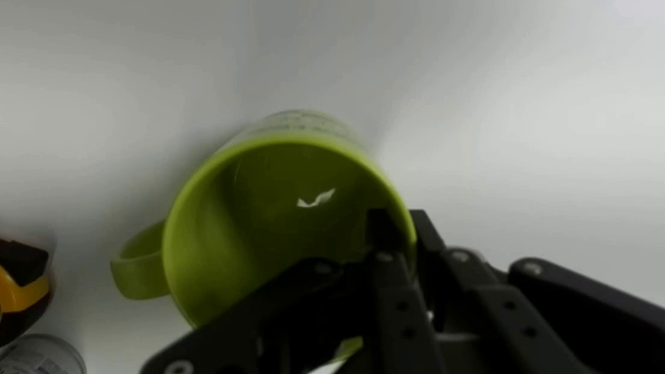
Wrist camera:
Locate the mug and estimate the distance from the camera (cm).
(287,209), 24.1cm
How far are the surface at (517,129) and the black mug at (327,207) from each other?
Not found
